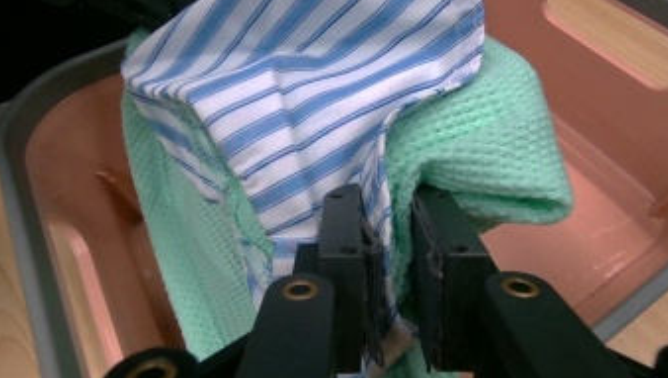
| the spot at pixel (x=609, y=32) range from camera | 8.5 inches |
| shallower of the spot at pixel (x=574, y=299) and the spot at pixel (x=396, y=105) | the spot at pixel (x=396, y=105) |
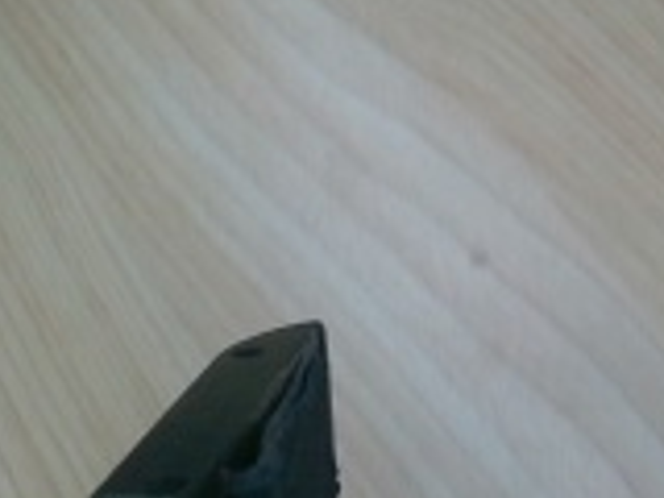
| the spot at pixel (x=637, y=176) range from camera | 8.6 inches |
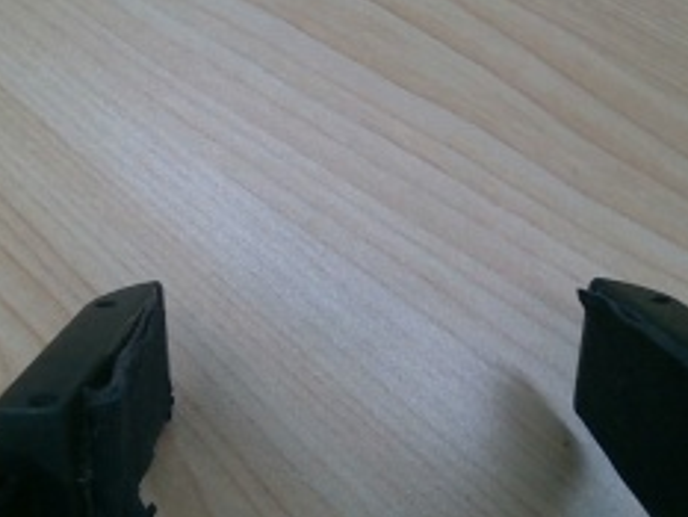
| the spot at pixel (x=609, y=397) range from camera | 3.4 inches |
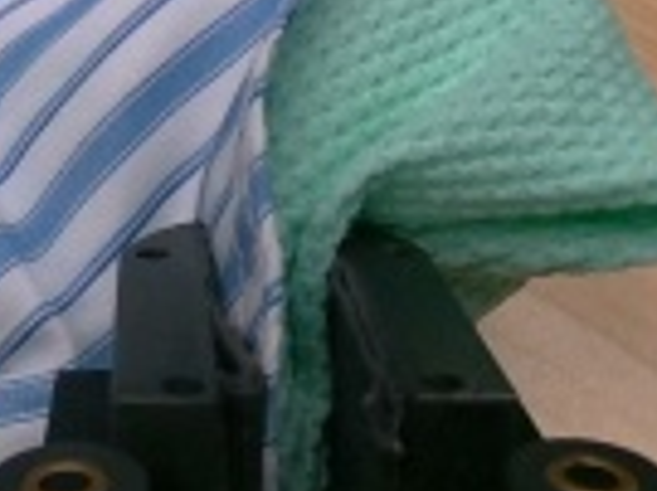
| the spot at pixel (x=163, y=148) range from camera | 3.8 inches |
